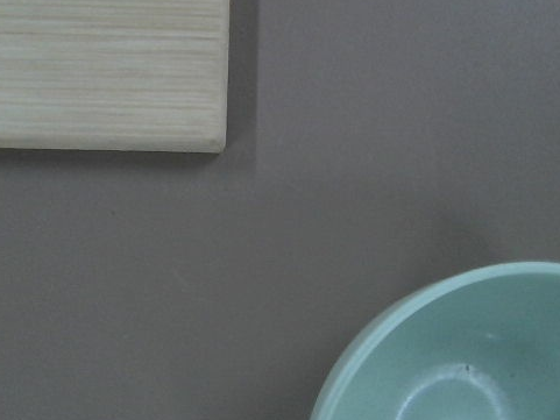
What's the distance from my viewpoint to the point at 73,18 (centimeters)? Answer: 20.5 centimeters
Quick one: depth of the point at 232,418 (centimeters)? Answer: 21.2 centimeters
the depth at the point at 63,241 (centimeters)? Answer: 21.4 centimeters
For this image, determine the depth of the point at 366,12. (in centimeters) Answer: 22.5 centimeters
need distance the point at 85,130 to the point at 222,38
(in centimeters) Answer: 6.3 centimeters
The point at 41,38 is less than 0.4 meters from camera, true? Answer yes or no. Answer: yes
